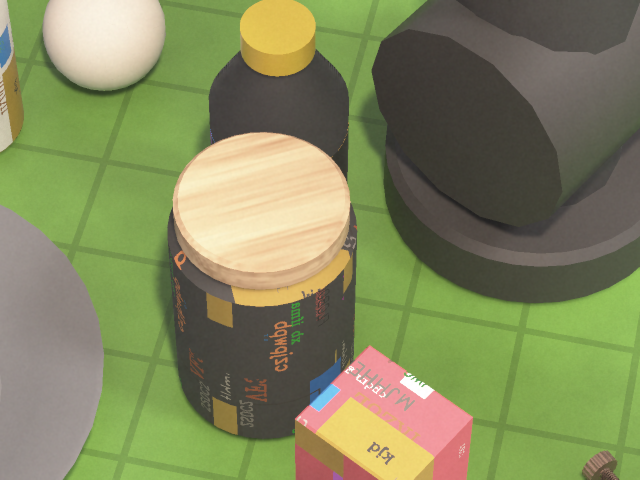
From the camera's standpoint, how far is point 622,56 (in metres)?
0.939

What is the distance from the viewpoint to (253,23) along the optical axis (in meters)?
0.918

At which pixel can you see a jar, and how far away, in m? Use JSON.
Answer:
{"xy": [261, 280], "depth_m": 0.882}

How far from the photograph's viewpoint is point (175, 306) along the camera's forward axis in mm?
934

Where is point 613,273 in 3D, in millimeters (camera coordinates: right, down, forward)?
(128, 15, 1009)

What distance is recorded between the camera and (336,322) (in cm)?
92.4

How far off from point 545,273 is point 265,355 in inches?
5.67

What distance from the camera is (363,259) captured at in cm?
103.0

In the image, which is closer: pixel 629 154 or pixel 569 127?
pixel 569 127

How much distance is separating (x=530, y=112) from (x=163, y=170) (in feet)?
0.697

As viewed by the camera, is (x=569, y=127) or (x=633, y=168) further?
(x=633, y=168)

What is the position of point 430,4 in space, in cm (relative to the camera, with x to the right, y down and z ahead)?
(4.5, -9.7, 95.4)

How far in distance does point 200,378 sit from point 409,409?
0.717 ft

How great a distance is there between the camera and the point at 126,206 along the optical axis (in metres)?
1.047

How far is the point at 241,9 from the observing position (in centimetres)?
111.9

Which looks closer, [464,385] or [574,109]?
[574,109]

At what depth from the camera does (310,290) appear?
0.894m

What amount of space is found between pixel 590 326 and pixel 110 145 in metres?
0.236
